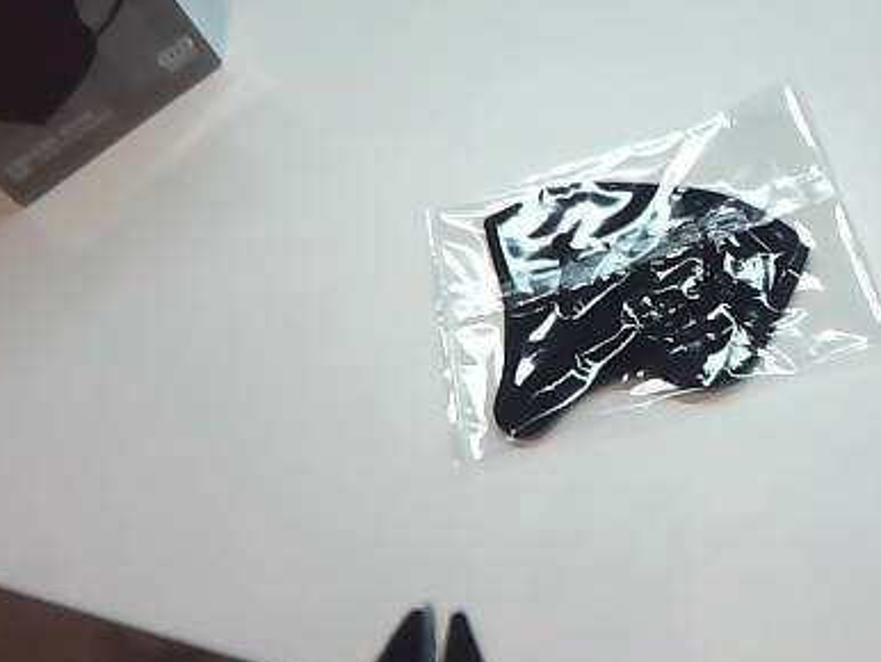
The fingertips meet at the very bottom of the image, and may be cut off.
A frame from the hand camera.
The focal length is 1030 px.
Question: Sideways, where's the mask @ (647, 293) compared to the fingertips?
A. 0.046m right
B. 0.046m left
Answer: A. 0.046m right

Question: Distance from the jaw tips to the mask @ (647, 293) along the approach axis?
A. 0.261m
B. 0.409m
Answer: A. 0.261m

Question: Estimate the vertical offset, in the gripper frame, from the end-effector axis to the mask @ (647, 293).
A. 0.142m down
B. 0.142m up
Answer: A. 0.142m down

